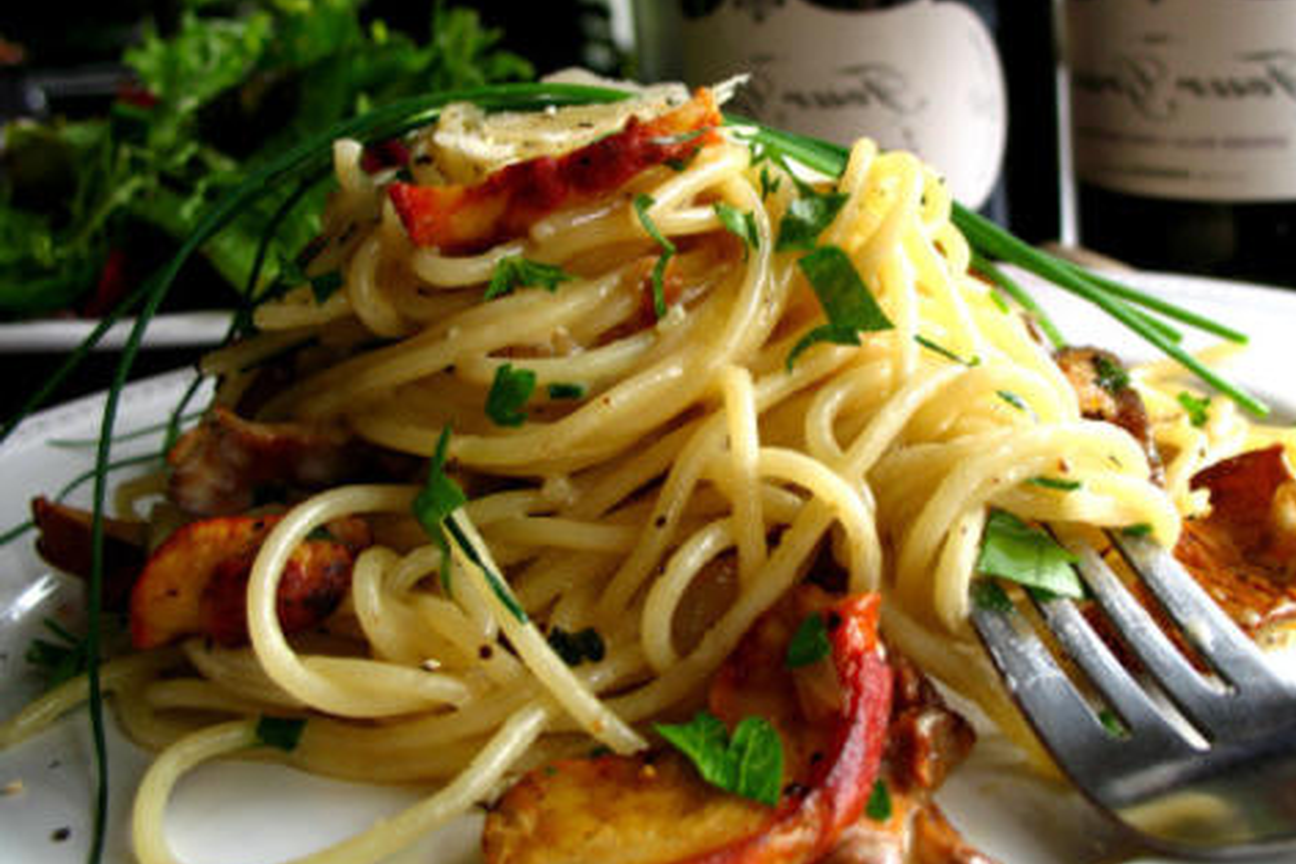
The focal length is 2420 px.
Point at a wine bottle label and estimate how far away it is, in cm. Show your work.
Location: (870, 78)
Edges: (686, 31), (1005, 114)
Apparent span = √((1005 − 686)² + (114 − 31)²) = 330 px
Physical span ≈ 7.9 cm
Depth = focal length × physical span / apparent span = 2420 × 7.9 / 330 = 57.9 cm
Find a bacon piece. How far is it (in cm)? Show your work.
Location: (548, 180)
Edges: (408, 232), (722, 116)
Apparent span = √((722 − 408)² + (232 − 116)²) = 335 px
Physical span ≈ 5.0 cm
Depth = focal length × physical span / apparent span = 2420 × 5.0 / 335 = 36.1 cm
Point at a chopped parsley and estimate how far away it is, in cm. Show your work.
Location: (438, 504)
Edges: (444, 427), (444, 592)
Apparent span = 592 − 427 = 165 px
Physical span ≈ 2.3 cm
Depth = focal length × physical span / apparent span = 2420 × 2.3 / 165 = 33.7 cm
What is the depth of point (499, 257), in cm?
35.8
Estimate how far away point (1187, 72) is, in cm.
55.0
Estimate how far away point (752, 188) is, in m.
0.375
